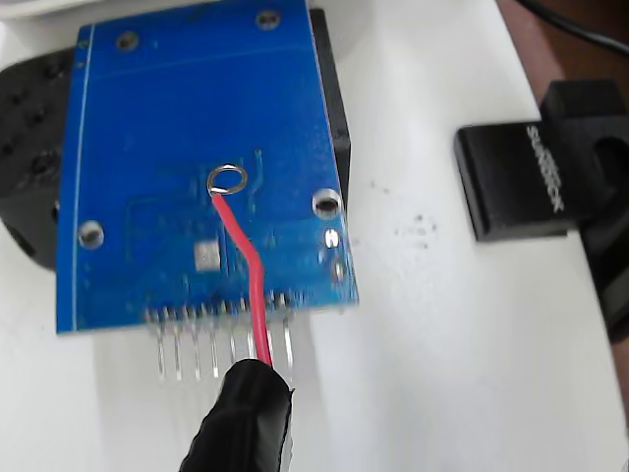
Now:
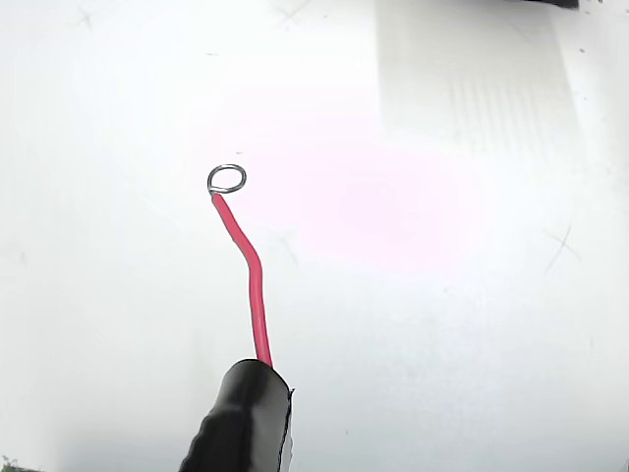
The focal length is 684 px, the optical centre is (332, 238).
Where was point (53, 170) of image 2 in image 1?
out of view
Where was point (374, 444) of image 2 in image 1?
out of view
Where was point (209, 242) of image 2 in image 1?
out of view
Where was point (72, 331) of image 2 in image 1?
out of view
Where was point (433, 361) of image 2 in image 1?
out of view
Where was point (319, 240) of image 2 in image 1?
out of view
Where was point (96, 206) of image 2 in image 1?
out of view
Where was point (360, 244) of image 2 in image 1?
out of view
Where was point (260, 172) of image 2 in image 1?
out of view
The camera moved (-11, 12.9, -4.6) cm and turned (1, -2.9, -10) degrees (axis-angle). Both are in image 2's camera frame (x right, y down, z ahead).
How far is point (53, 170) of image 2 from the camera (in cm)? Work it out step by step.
Match in image 1: out of view, so can't triangulate
Depth ~ 27.6 cm
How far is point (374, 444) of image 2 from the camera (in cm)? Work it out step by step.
Match in image 1: out of view, so can't triangulate
Depth ~ 22.4 cm
